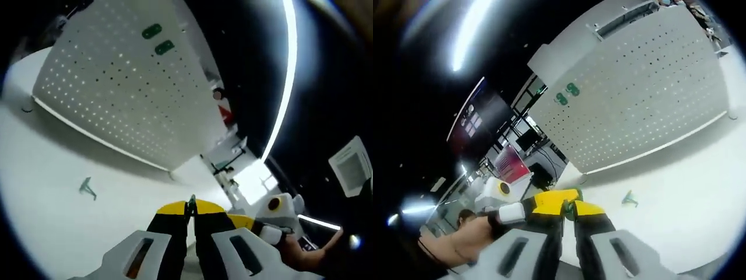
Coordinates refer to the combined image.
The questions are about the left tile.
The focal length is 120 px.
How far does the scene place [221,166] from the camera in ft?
7.259

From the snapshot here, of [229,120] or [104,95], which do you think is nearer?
[104,95]

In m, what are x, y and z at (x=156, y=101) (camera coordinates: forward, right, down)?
(0.323, -0.088, -0.114)

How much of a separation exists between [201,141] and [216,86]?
2.632 metres

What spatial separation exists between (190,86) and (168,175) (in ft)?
1.444

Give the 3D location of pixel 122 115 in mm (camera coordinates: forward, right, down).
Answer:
(299, -181, -76)

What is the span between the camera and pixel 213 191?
1.243m

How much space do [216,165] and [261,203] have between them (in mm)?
3847

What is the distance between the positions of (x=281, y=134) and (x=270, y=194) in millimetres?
2837

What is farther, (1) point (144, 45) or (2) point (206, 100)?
(2) point (206, 100)

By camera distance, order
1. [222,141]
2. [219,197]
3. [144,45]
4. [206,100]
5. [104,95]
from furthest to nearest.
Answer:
[222,141]
[219,197]
[206,100]
[104,95]
[144,45]

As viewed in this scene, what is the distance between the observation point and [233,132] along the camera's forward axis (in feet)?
17.250

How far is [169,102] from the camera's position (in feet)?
1.137

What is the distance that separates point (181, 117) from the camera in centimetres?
41.3

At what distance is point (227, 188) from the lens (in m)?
3.315

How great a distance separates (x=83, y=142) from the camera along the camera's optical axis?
0.248 meters

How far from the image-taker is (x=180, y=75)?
0.969 feet

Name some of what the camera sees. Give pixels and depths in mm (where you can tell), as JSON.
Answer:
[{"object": "perforated mounting plate", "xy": [122, 82], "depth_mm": 235}, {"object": "white desk", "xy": [47, 175]}]
